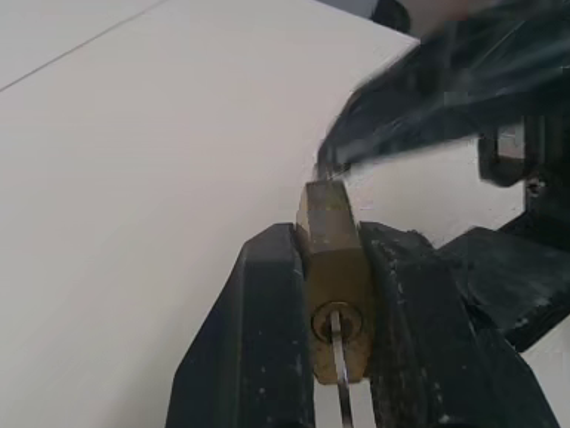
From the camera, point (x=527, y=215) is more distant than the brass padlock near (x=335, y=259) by 5.3 cm.
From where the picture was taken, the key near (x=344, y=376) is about 8.8 cm away.
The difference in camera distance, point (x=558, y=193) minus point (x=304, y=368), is 6.8 cm.
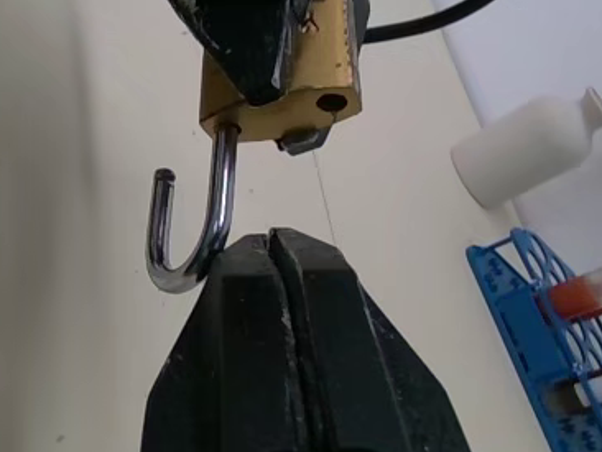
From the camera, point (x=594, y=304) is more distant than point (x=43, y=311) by 36.6 cm.
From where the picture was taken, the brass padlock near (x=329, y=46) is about 10.5 cm away.
